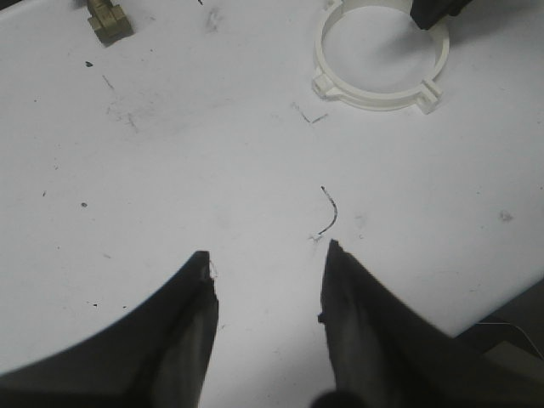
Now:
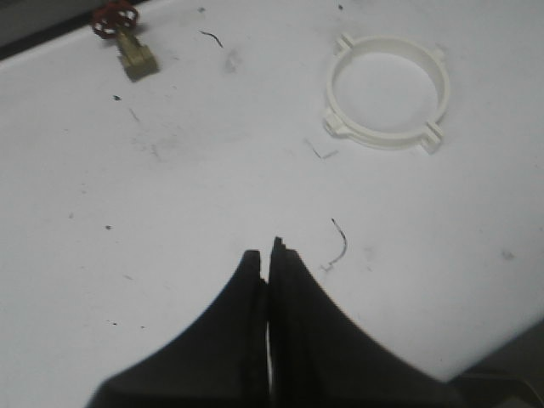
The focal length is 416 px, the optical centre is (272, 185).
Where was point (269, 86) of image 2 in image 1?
[252, 46]
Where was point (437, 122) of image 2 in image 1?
[434, 79]
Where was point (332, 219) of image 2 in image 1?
[322, 187]
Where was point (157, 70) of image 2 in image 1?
[132, 32]
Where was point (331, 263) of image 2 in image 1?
[320, 233]
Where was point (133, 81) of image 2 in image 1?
[106, 44]
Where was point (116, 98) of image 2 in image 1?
[88, 64]
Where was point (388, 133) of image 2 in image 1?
[381, 93]
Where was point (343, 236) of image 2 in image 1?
[334, 204]
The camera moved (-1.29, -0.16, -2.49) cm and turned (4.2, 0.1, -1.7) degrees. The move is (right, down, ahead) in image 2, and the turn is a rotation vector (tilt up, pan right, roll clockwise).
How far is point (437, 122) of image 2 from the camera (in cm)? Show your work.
In image 1: (434, 79)
Lens distortion: small
Corrected for the turn = (434, 79) rotated by (-4.2, -0.1, 1.7) degrees = (433, 116)
Disparity in y = 116 − 122 = -6 px, too small to triangulate
Estimated depth ≈ 41.6 cm
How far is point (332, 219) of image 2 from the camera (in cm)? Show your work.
In image 1: (322, 187)
Lens distortion: small
Corrected for the turn = (322, 187) rotated by (-4.2, -0.1, 1.7) degrees = (321, 219)
Disparity in x = 321 − 332 = -11 px
Pixels from centre = 321 − 272 = 49 px
Depth = (focal length × move right − pixels from centre × move ahead) / disparity = (416 × (-1.29) − 49 × (-2.49)) / (-11) = (-536.64 − (-122.01)) / (-11) = -414.63 / (-11) = 37.7 cm
